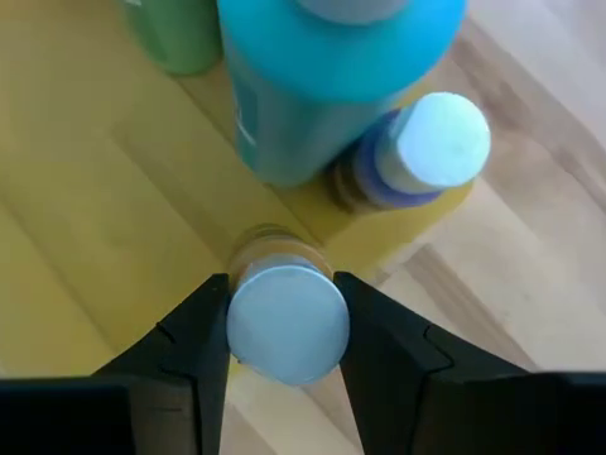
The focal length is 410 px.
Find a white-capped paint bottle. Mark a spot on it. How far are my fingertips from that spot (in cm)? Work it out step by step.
Where the fingertips would meet: pixel (290, 293), depth ≈ 10.9 cm
White-capped paint bottle: pixel (287, 317), depth ≈ 8.8 cm
Ahead = object depth − fingertip depth = 8.8 − 10.9 = -2.1 cm
Right of the fingertips ≈ -0.3 cm
Down from the fingertips ≈ 0.2 cm
Distance = √(ahead² + right² + down²) = √((-2.1)² + (-0.3)² + 0.2²) = 2.1 cm
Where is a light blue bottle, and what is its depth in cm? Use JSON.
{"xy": [335, 63], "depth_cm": 7.6}
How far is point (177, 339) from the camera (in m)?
0.070
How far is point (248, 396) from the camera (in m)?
0.212
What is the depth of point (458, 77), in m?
0.216
